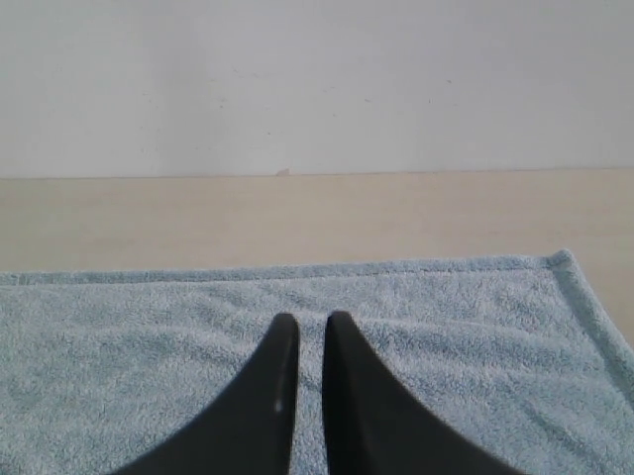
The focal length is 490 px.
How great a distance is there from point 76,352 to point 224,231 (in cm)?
21.7

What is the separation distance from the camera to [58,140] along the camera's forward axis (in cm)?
76.4

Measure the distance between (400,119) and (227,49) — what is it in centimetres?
24.3

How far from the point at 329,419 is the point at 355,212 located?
0.495 meters

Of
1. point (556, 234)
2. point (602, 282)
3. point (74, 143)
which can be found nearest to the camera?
point (602, 282)

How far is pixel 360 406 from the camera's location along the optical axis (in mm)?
77

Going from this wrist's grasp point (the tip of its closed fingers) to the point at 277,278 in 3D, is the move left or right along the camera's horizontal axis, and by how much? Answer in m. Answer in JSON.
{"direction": "left", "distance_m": 0.036}

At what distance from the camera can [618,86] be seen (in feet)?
1.876

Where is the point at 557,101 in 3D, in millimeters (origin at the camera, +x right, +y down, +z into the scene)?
(292, -139, 594)

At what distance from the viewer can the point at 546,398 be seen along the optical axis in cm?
33.0

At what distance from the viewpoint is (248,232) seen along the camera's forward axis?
58.1 cm

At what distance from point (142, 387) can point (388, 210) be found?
33.6 centimetres

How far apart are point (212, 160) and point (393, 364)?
465 mm

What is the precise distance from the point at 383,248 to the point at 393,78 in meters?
0.233

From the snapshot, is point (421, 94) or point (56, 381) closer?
point (56, 381)

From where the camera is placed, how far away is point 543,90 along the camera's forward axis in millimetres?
590

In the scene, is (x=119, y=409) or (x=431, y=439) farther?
(x=119, y=409)

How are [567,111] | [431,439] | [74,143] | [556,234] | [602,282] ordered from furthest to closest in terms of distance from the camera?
[74,143], [567,111], [556,234], [602,282], [431,439]

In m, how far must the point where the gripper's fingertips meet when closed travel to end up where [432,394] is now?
0.254

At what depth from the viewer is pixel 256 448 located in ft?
0.209

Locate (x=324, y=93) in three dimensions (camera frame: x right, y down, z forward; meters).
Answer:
(0.012, -0.163, 0.644)

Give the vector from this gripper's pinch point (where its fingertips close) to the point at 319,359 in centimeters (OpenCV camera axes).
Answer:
(0.4, 8.0, 26.2)

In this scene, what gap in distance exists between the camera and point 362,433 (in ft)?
0.225

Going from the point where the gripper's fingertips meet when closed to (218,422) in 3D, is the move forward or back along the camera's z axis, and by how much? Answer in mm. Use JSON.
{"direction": "back", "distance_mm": 49}

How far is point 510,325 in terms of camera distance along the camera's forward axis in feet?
1.292

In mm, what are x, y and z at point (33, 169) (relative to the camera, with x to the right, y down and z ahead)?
(-461, -77, 806)

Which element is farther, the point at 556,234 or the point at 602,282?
the point at 556,234
